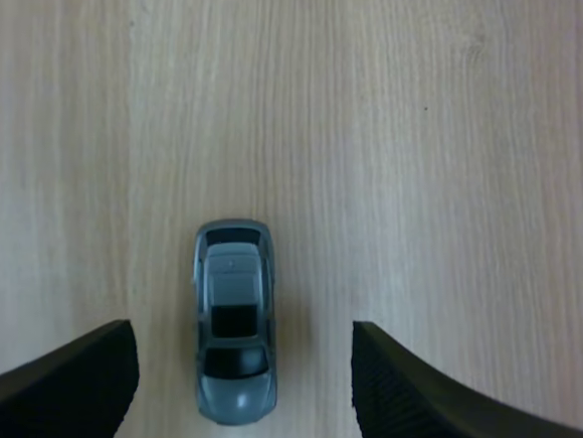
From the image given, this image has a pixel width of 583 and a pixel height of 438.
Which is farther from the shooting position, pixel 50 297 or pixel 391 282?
pixel 391 282

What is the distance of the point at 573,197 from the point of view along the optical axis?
0.173 m

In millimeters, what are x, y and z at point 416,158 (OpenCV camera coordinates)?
(51, -25, 161)

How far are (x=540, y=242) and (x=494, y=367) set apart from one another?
5.7 centimetres

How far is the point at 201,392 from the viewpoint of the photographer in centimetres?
12.3

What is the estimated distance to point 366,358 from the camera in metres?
0.101

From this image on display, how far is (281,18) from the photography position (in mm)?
156

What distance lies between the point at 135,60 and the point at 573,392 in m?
0.222

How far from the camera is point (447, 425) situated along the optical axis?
60 millimetres

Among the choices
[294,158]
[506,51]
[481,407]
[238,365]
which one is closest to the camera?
[481,407]

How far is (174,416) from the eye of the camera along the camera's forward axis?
0.435 ft

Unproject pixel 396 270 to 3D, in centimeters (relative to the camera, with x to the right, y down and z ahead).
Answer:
(4.1, 2.0, 15.4)

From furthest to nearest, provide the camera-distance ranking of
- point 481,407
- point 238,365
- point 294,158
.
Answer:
1. point 294,158
2. point 238,365
3. point 481,407

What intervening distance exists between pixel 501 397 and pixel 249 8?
186mm

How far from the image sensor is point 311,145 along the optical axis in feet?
0.500

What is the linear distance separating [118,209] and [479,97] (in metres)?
0.154

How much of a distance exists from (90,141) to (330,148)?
3.45 inches

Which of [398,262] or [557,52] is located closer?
[398,262]

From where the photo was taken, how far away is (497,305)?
0.528 feet

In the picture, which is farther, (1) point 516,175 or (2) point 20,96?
(1) point 516,175

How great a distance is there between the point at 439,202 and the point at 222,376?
10.7 cm

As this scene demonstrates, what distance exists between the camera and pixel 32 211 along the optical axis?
13.1cm

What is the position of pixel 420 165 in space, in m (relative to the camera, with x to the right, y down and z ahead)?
(0.053, -0.022, 0.160)
